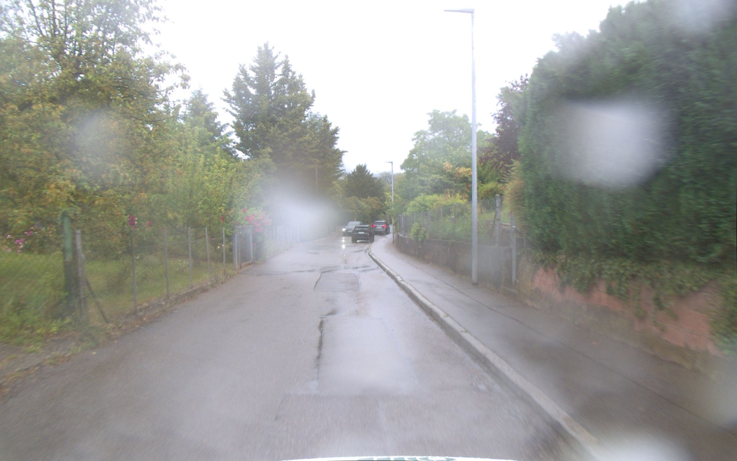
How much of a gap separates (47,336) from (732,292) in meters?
7.25

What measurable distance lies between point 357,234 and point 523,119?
41872mm

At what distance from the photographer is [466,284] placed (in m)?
14.3

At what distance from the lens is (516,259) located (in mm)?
11634

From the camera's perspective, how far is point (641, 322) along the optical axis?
700cm

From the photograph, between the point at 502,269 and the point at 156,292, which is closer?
the point at 156,292

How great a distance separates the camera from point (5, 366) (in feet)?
20.7

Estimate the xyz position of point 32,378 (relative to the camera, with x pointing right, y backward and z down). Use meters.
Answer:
(-3.36, -6.09, 1.42)

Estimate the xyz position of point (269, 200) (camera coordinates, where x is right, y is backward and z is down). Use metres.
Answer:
(-6.43, -38.00, -1.52)

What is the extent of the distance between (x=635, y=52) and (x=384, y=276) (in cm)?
1341

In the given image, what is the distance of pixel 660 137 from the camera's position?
587 centimetres

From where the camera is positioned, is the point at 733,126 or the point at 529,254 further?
the point at 529,254

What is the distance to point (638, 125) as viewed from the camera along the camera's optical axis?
247 inches

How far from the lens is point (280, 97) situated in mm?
58629

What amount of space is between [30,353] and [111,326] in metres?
1.38

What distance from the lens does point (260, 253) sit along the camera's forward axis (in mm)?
25050

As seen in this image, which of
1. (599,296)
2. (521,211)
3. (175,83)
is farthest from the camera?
(521,211)

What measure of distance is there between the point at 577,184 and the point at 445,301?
155 inches

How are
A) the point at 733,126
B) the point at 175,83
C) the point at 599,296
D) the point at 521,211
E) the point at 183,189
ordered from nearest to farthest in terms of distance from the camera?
1. the point at 733,126
2. the point at 599,296
3. the point at 175,83
4. the point at 521,211
5. the point at 183,189

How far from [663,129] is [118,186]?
23.1 ft

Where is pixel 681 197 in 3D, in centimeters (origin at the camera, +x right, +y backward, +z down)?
(290, -585, -26)

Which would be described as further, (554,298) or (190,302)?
(190,302)

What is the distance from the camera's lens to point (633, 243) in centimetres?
688
